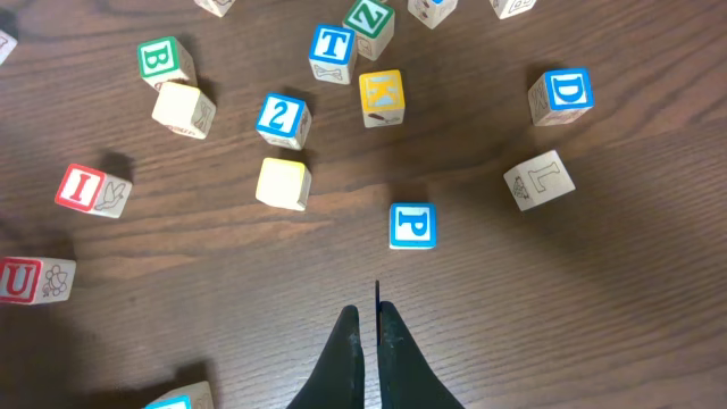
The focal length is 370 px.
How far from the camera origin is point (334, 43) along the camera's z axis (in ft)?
0.892

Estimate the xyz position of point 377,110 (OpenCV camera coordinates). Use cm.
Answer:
(1.3, -6.5, 26.3)

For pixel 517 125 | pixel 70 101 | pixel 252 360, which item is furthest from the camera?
pixel 70 101

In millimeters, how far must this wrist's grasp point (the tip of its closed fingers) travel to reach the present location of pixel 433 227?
159

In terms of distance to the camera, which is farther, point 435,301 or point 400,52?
point 400,52

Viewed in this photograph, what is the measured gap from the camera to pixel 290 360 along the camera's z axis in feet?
0.865

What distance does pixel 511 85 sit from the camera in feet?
0.961

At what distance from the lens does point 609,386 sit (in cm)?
25.1

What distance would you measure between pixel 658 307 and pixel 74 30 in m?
0.519

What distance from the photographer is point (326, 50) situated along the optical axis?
271 millimetres

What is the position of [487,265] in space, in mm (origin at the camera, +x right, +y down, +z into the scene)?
(94, 46, 269)

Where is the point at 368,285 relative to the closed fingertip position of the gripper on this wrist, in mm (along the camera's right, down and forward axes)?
(7, 26, 176)

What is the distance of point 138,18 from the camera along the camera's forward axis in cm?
32.0

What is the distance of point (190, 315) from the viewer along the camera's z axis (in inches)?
10.74

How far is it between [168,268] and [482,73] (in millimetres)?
289

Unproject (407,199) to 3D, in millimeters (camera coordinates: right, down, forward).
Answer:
(36, -3, 280)

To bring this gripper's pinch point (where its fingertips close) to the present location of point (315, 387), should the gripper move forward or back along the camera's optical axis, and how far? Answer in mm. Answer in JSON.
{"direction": "back", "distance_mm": 34}

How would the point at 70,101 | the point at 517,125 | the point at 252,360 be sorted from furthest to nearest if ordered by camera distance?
the point at 70,101 > the point at 517,125 > the point at 252,360

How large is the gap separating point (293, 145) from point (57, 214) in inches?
7.81

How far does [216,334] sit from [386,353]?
0.238m

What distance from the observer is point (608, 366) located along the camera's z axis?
0.253 meters

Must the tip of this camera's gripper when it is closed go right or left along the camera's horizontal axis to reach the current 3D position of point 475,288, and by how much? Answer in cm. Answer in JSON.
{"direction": "right", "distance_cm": 8.4}

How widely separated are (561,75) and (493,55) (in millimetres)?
60

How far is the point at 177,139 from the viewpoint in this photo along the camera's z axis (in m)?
0.298

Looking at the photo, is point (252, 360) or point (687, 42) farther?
point (687, 42)

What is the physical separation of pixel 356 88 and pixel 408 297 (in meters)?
0.169

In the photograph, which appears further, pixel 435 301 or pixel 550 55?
pixel 550 55
